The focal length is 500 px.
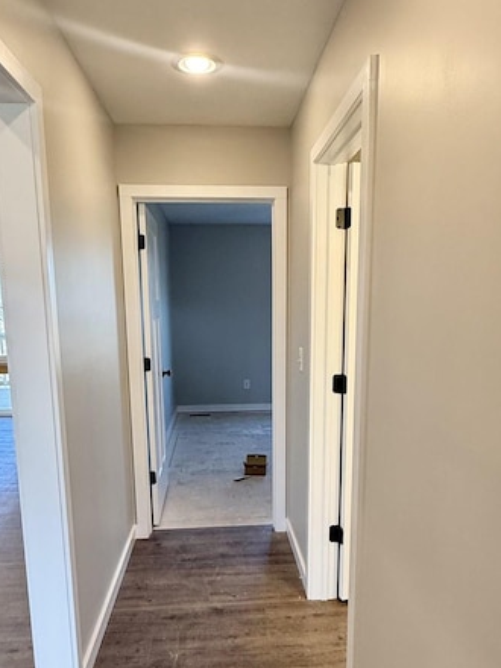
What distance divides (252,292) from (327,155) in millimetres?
4270

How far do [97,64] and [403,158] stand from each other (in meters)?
1.55

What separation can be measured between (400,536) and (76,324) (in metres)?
1.40

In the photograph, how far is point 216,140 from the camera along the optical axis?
9.55 feet

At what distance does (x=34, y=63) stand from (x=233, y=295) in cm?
469

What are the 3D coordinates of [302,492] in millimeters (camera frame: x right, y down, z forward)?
(282, 865, 2552)

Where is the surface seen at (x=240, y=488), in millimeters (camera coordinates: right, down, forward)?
(-74, 1247, 3799)

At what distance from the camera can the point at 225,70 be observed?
226 cm

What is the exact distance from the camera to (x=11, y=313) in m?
1.60

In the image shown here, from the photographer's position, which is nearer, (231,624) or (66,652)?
(66,652)

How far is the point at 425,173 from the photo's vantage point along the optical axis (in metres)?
1.07

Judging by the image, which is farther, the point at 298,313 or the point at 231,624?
the point at 298,313

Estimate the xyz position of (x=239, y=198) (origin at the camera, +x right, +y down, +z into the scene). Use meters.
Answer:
(-0.06, -0.73, 2.94)

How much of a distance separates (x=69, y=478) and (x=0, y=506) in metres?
2.36

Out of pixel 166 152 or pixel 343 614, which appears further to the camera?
pixel 166 152

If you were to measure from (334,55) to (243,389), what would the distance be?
4825 millimetres

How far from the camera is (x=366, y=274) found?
4.71ft

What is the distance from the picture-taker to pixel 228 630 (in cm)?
207

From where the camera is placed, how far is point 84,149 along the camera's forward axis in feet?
7.27

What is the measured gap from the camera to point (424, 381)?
105 cm

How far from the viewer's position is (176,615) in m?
2.19

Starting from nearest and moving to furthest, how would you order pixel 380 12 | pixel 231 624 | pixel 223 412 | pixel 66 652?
pixel 380 12 < pixel 66 652 < pixel 231 624 < pixel 223 412

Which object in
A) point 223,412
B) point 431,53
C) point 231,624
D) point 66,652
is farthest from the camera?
point 223,412
